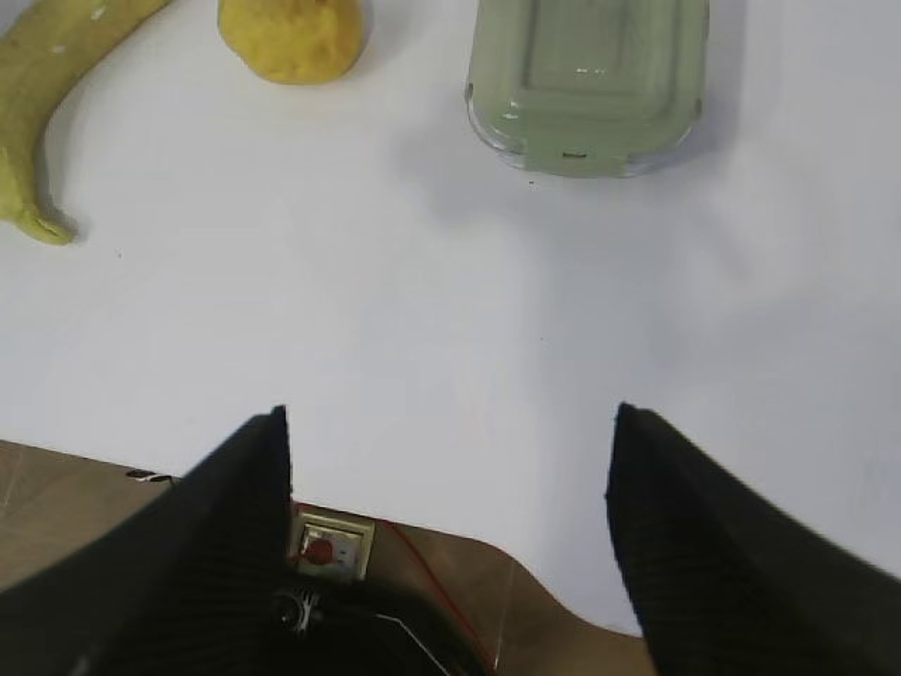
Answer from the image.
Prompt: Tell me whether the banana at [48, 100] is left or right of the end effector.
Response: left

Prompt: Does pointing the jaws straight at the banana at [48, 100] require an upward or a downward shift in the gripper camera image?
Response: up

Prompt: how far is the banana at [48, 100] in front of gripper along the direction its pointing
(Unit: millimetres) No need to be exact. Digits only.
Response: 318

